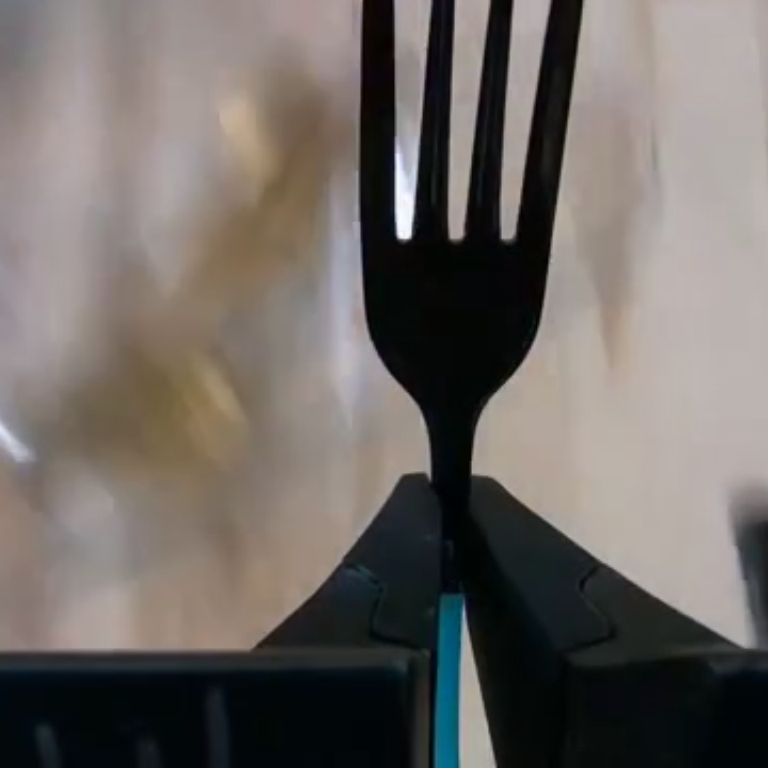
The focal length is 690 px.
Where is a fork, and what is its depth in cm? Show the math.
Pixel: (455, 291)
Opposite edges: (363, 271), (544, 277)
Apparent size = √((544 − 363)² + (277 − 271)²) = 181 px
Real size ≈ 2.5 cm
Distance from the camera = focal length × real size ÷ apparent size = 690 × 2.5 ÷ 181 = 9.5 cm
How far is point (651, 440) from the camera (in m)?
0.275
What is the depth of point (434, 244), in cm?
9.4
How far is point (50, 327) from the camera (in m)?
0.281
